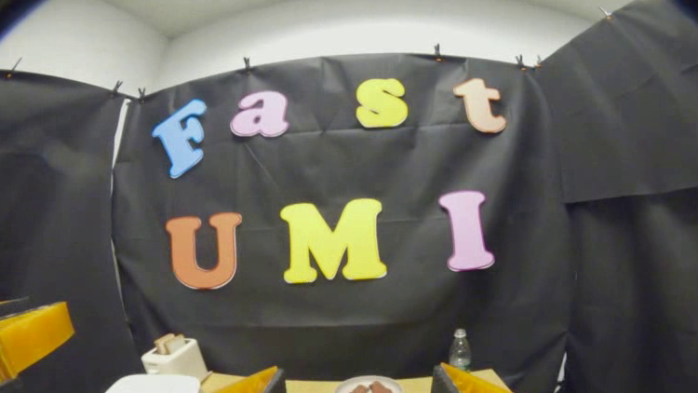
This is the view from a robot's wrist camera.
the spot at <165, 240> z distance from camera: 93.0 cm
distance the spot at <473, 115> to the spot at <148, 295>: 148.1 cm
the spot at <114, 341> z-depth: 70.7 cm
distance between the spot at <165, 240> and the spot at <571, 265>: 153.7 cm
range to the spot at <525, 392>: 75.5 cm
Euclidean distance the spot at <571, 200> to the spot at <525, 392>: 88.2 cm
